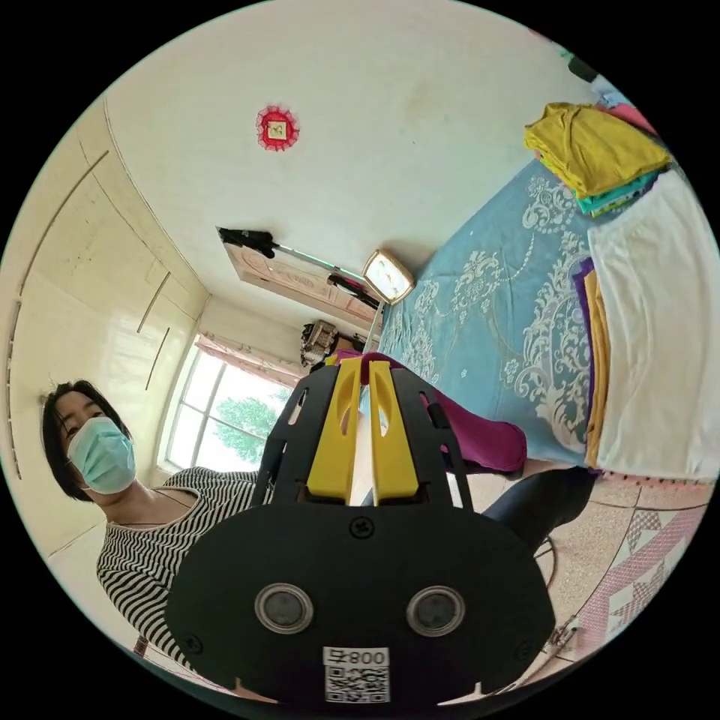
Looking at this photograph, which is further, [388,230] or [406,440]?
[388,230]

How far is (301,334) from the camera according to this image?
12.913ft

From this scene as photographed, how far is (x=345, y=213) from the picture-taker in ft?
3.858

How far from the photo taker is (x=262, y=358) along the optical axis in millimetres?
3625

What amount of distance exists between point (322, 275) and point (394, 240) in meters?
0.972

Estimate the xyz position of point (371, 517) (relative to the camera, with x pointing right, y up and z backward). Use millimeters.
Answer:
(2, -40, -47)

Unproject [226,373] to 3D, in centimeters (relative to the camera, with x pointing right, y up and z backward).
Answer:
(-271.0, -14.0, -363.4)

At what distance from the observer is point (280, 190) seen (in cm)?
106.0

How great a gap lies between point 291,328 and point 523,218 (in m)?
3.916

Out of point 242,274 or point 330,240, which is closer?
point 330,240

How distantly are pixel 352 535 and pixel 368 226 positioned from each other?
1551mm

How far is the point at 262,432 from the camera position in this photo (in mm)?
3710

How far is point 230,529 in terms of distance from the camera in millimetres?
40

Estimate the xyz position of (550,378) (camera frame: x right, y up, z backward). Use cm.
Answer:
(40.3, -2.7, -34.6)

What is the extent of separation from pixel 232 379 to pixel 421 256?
392.6cm

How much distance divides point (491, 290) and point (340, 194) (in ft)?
3.471

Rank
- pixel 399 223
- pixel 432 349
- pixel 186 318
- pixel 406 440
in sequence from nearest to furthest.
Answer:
pixel 406 440, pixel 432 349, pixel 399 223, pixel 186 318

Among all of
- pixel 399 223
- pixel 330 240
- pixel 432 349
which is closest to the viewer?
pixel 432 349

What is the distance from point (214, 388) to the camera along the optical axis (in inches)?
139.98

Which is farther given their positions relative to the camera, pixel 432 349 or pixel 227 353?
pixel 227 353

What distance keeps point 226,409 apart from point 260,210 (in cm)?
364.2

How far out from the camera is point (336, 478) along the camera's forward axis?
0.203 feet

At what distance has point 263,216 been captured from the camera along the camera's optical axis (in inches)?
52.80
